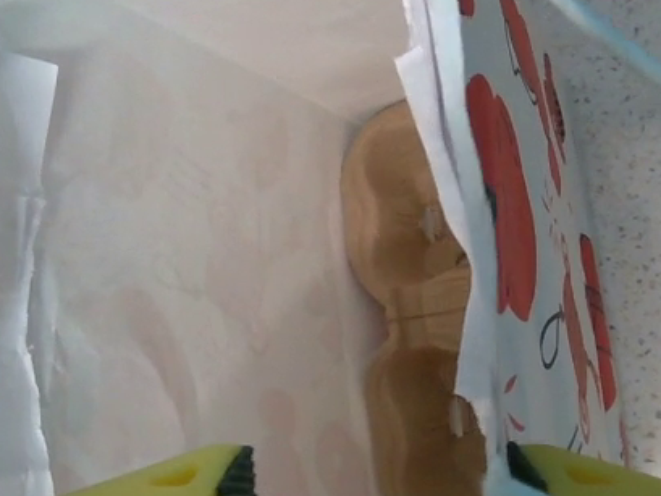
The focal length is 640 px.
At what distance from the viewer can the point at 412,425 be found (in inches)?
12.08

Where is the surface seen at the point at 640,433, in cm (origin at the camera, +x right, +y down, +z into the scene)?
(14.4, 8.6, 28.5)

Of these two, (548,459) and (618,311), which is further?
(618,311)

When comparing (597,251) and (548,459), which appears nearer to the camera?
(548,459)

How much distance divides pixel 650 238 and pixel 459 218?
0.761 feet

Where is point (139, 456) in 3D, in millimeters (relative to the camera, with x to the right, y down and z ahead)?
(-63, 69, 213)

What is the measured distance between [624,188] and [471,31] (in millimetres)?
220

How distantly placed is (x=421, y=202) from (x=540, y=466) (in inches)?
9.76

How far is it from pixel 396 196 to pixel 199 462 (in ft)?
0.799

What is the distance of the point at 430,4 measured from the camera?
106 millimetres

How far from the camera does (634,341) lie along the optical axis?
0.290m

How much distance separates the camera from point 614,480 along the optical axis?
0.244 feet

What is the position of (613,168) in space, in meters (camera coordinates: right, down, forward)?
(0.139, -0.039, 0.302)

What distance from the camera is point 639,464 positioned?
0.284m

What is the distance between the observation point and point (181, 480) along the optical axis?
0.080m

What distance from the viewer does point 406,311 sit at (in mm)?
306

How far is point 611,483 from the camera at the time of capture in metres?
0.073

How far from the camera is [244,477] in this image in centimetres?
9.2
